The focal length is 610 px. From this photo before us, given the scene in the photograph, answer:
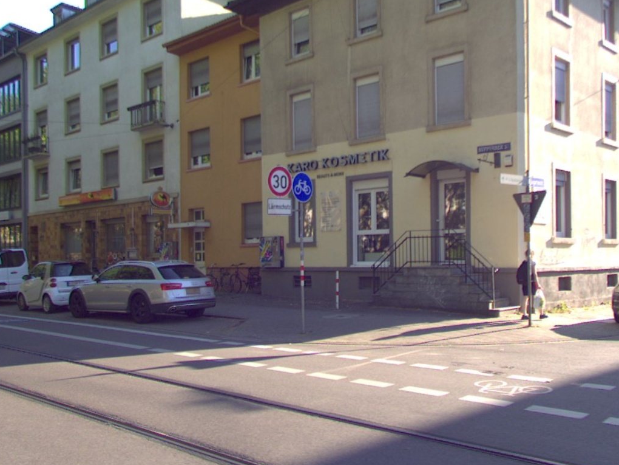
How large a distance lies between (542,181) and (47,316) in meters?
13.7

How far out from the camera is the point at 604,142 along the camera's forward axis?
18540 millimetres

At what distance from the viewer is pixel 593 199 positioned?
58.7ft

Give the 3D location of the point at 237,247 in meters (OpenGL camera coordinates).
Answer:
(-2.72, -0.54, -22.81)

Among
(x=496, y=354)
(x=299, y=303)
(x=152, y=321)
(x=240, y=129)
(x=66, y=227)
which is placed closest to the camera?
(x=496, y=354)

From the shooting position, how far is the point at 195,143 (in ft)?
81.8

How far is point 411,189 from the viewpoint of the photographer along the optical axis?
16877mm

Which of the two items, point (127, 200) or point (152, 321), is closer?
point (152, 321)

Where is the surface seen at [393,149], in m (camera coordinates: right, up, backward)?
(2.39, 2.28, -17.30)

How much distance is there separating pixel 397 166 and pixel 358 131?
6.00 feet

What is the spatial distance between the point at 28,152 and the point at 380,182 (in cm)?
2437

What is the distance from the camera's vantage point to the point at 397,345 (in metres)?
10.5

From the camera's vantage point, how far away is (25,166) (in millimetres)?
35087

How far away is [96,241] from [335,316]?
19.2 metres

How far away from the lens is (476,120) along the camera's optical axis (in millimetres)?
15658

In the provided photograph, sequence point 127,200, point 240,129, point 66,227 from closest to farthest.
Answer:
point 240,129
point 127,200
point 66,227

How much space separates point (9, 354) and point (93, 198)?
69.0 feet

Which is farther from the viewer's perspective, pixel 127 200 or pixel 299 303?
pixel 127 200

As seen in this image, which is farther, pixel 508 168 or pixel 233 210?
pixel 233 210

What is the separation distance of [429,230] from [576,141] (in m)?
5.03

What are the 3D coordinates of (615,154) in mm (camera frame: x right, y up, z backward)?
(9607, 2370, -19063)

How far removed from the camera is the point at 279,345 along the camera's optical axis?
35.0ft

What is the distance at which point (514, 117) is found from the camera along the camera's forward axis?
1494 centimetres
